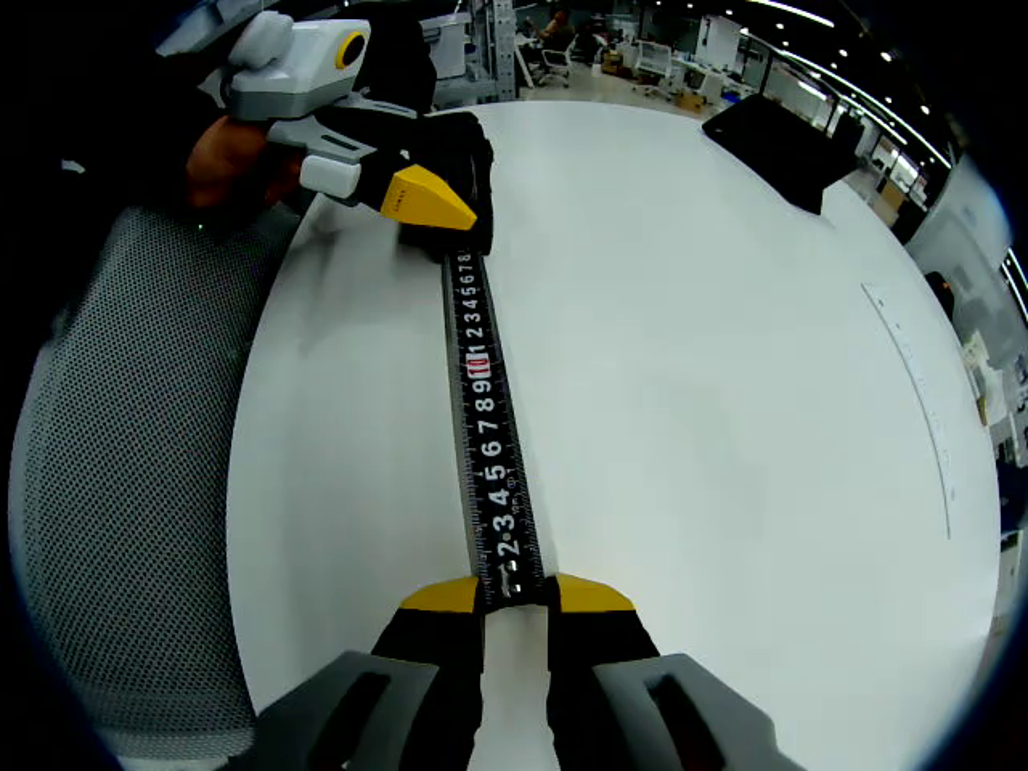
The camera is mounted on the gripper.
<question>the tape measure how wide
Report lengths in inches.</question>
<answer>Around 0.9 inches, I'd say.</answer>
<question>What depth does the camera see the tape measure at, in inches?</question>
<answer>It's roughly 4.7 inches from the lens.</answer>
